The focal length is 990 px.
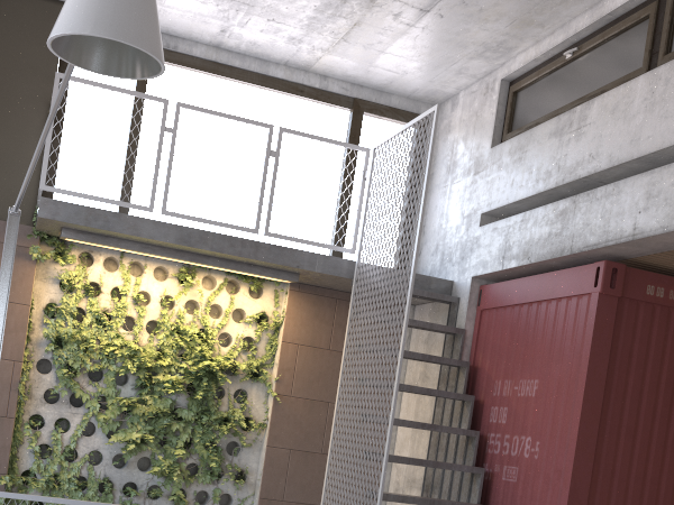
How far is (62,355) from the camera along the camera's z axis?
8.84m

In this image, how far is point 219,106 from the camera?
9.67 metres

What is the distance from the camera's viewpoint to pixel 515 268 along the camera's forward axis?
8.11 metres

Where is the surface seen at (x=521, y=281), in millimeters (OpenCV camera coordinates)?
(1493, 237, 8087)

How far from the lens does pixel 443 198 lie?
9.77m

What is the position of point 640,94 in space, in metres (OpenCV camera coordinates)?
(2.02, -1.02, 6.89)

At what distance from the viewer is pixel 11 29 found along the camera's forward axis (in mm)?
9020

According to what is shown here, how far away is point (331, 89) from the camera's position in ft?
32.9

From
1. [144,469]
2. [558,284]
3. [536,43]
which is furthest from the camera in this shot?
[144,469]

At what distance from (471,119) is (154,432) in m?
4.12

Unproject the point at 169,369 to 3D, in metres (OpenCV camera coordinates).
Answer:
(-1.56, 1.08, 9.12)

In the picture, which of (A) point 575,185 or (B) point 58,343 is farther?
(B) point 58,343

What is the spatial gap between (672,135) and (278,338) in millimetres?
4346

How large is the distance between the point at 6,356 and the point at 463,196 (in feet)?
14.3

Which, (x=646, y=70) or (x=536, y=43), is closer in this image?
(x=646, y=70)

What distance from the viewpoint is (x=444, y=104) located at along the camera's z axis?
10238 millimetres

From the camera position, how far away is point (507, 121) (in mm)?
8938

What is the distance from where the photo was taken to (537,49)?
8525 millimetres

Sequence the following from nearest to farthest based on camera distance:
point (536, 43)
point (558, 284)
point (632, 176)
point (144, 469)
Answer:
1. point (632, 176)
2. point (558, 284)
3. point (536, 43)
4. point (144, 469)

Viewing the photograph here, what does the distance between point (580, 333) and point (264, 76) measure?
14.0 ft

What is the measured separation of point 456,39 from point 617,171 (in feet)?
7.36

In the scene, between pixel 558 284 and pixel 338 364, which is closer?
pixel 558 284

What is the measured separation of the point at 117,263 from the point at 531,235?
382 cm
